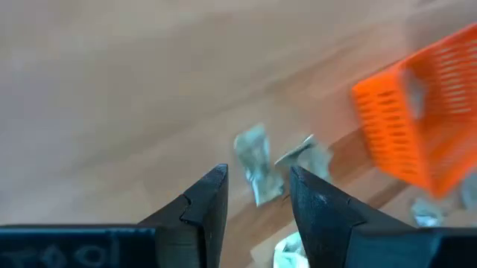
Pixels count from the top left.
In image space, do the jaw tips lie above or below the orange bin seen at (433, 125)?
below
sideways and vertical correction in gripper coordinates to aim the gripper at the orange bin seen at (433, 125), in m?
right: 0.207 and down: 0.025
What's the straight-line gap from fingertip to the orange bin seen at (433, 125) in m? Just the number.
0.264
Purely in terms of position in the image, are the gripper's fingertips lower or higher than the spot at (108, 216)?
higher
